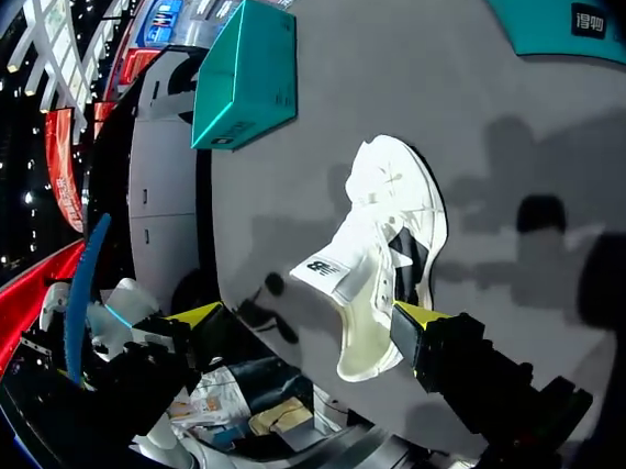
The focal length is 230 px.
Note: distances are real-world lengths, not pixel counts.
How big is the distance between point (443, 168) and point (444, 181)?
16 millimetres

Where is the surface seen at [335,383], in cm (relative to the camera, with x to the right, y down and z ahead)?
(5.0, 32.6, 43.1)

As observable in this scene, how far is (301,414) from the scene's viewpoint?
124.5cm

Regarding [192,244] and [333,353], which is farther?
[192,244]

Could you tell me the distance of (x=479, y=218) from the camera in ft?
0.69

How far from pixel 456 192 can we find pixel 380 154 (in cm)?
10.0

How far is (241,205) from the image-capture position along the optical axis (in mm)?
676

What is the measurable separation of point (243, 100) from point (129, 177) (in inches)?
93.35

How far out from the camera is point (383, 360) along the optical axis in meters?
0.22

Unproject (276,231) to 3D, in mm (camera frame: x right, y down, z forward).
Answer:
(-85, -8, 534)

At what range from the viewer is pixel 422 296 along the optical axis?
248 mm

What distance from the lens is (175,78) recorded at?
190.9 centimetres

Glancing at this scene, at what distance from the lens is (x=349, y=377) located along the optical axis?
21.8 centimetres

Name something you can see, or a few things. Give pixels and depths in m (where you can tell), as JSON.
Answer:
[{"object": "teal shoebox", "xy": [550, 14]}, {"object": "shoe", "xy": [386, 246], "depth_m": 0.206}]

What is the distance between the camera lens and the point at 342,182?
0.36 metres

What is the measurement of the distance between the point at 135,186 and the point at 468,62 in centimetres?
267.9

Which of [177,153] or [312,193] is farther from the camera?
[177,153]

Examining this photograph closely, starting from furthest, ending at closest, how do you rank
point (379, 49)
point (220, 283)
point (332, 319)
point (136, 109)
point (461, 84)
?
1. point (136, 109)
2. point (220, 283)
3. point (332, 319)
4. point (379, 49)
5. point (461, 84)
